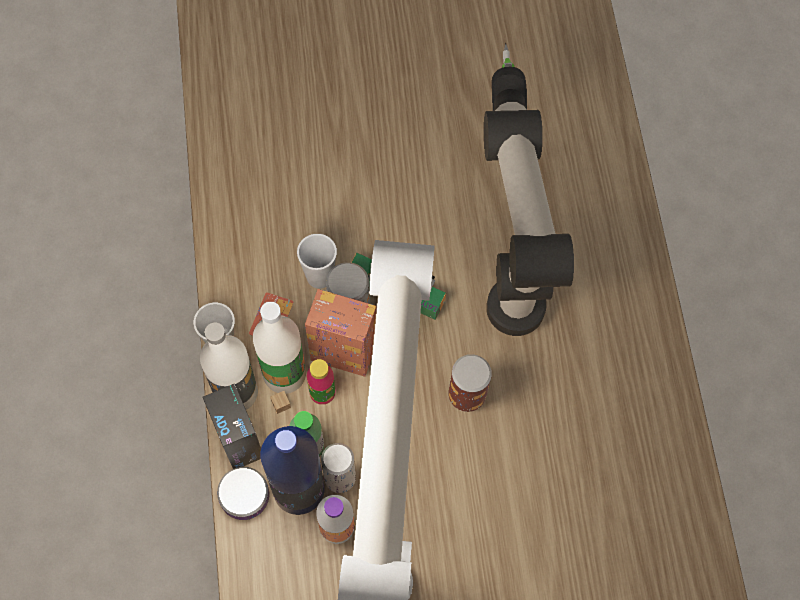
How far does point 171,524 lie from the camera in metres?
2.847

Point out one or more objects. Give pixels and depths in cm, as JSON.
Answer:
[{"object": "can", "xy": [243, 493], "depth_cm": 204.6}]

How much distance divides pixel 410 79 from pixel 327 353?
0.611 metres

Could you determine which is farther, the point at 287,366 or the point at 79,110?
the point at 79,110

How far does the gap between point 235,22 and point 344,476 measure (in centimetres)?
97.8

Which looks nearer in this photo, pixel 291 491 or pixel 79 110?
pixel 291 491

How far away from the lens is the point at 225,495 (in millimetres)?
2045

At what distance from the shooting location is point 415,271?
5.592 feet

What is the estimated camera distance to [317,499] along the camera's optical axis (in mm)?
2037

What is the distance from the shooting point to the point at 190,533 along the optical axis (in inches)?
111.79

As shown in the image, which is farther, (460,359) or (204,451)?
(204,451)

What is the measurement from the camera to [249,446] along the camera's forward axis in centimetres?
201.1

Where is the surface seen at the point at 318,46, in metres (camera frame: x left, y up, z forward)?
(0.160, 0.498, 2.416)

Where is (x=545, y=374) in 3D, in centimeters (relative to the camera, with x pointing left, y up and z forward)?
(-25.7, -13.2, 216.9)

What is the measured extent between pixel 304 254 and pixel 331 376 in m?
0.244

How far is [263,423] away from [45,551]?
0.971 metres

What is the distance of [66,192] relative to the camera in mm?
3162

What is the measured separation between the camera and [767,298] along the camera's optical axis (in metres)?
3.080
